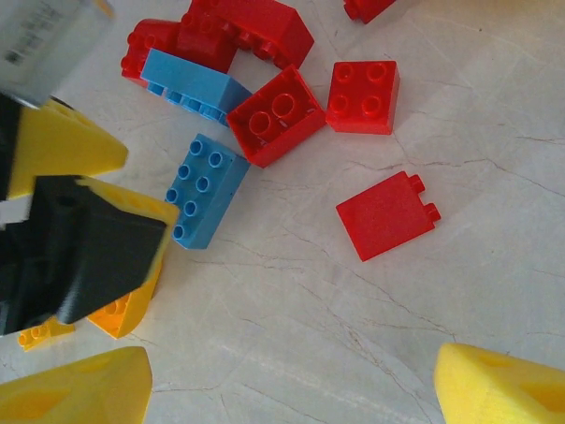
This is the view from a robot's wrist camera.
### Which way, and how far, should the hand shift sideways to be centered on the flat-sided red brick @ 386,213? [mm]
Should be 47 millimetres right.

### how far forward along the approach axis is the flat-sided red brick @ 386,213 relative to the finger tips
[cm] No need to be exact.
Roughly 9 centimetres ahead of the tips.

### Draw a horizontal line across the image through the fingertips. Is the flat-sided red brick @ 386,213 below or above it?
In the image, the flat-sided red brick @ 386,213 is above the fingertips.

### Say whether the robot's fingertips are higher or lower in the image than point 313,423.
The robot's fingertips are higher in the image.

